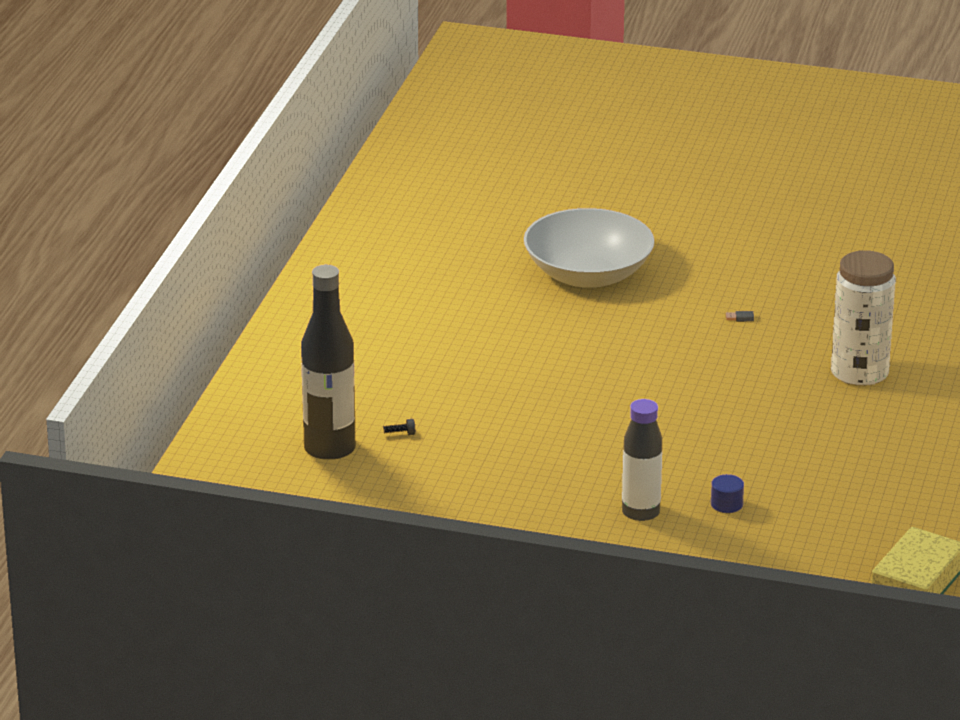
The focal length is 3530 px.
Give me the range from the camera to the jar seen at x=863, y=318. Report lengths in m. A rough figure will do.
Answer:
4.1 meters
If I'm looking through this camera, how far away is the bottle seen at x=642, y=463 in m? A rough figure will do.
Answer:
3.9 meters
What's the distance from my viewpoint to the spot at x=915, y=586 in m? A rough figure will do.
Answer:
3.8 meters
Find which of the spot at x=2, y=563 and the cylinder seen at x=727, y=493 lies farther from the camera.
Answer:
The spot at x=2, y=563
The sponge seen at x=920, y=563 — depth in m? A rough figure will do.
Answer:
3.8 meters
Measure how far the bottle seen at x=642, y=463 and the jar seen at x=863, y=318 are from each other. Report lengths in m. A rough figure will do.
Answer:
0.4 meters
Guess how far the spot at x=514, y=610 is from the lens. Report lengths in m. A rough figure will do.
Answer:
3.5 meters
